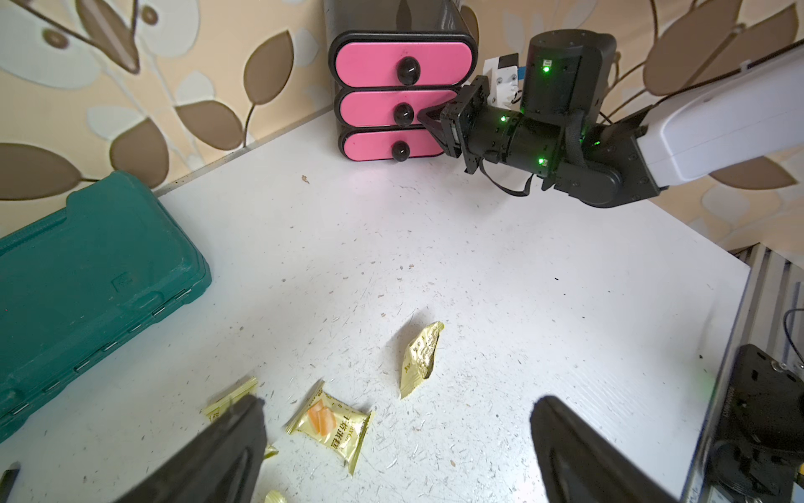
[INFO] fingers to the green tool case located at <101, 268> forward along the approach axis: 7.7 inches
[INFO] jaw tip to the pulled-out pink drawer located at <364, 109> distance: 15.5 inches
[INFO] sideways move to the creased packet located at <328, 420>: 2.9 inches to the left
